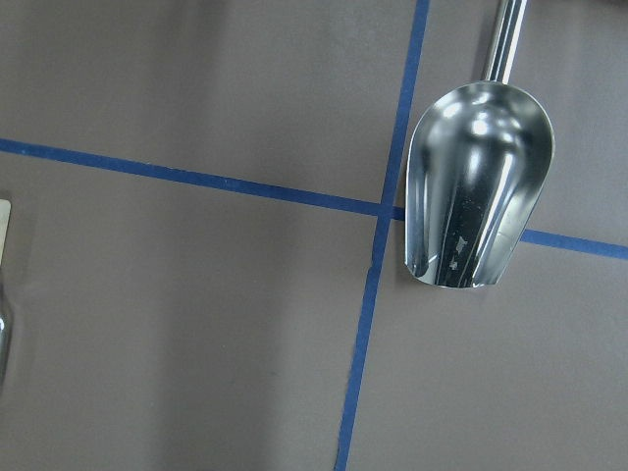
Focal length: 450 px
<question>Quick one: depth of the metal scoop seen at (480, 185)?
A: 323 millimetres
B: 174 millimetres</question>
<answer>A: 323 millimetres</answer>
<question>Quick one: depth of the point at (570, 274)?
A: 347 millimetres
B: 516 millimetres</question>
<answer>A: 347 millimetres</answer>
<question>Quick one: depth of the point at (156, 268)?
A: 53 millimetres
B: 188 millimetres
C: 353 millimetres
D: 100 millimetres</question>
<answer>C: 353 millimetres</answer>
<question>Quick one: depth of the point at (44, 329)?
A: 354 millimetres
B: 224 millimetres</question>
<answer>A: 354 millimetres</answer>
